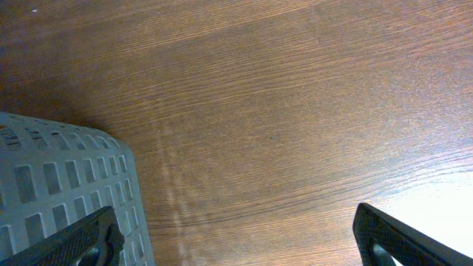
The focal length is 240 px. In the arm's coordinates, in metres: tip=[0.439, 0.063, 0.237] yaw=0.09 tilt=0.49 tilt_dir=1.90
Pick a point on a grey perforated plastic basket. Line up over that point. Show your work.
Grey perforated plastic basket: at (68, 176)
Spot straight below the gripper: (259, 161)
Error right in the picture ≈ -0.164 m
Error up in the picture ≈ -0.003 m
Picture right, in the arm's axes = (cos(yaw), sin(yaw)) = (cos(0.09), sin(0.09)) = (0.996, 0.090)
Picture up, in the arm's axes = (-sin(yaw), cos(yaw)) = (-0.090, 0.996)
Move = error right × picture right + error up × picture up = -0.164 × (0.996, 0.090) + (-0.003) × (-0.090, 0.996) = (-0.163, -0.018) m
Goal = tip + move = (0.439, 0.063) + (-0.163, -0.018) = (0.276, 0.045) m
Length of the move = √((-0.163)² + (-0.018)²) = 0.164 m
Lined up before the move (within 0.02 m)? 0.164 ≥ 0.02, so no
